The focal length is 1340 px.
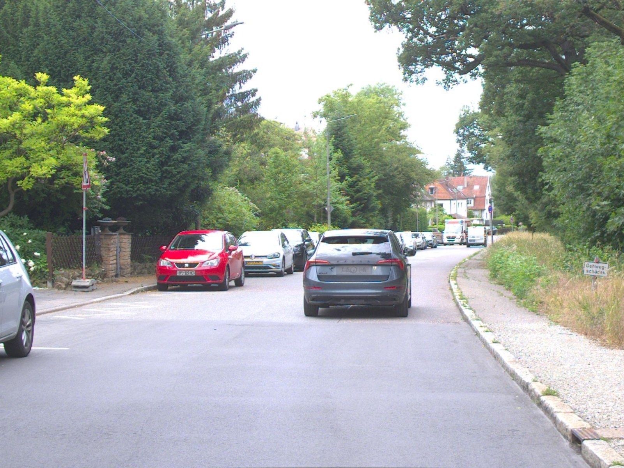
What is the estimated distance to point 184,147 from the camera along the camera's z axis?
117ft

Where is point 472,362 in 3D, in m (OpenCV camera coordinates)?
(1.80, 1.43, 14.99)

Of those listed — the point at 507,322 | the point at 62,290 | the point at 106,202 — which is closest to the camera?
the point at 507,322

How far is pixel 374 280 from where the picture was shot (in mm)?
20990

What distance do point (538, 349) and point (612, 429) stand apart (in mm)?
5943

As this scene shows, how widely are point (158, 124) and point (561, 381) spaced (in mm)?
23768

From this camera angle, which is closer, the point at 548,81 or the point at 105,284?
the point at 105,284

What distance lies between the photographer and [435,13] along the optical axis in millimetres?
53093

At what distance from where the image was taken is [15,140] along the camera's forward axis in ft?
101

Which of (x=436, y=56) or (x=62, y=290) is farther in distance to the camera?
(x=436, y=56)

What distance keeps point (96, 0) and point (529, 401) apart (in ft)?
84.9

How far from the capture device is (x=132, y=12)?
1383 inches

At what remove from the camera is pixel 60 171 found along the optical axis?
93.7ft

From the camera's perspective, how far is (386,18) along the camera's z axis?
5610 cm

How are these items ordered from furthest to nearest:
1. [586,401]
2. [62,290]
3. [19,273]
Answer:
[62,290] > [19,273] > [586,401]

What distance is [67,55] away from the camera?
34965 mm

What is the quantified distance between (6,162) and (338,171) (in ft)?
166

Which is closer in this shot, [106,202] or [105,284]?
[105,284]

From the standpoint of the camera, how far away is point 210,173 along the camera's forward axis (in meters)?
37.6

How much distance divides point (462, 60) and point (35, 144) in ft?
93.8

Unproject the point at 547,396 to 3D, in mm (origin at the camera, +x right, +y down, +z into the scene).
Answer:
(1980, 1350, 11196)

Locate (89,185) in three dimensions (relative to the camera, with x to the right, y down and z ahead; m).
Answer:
(-5.01, -1.09, 30.18)

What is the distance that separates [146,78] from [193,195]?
4.30 meters
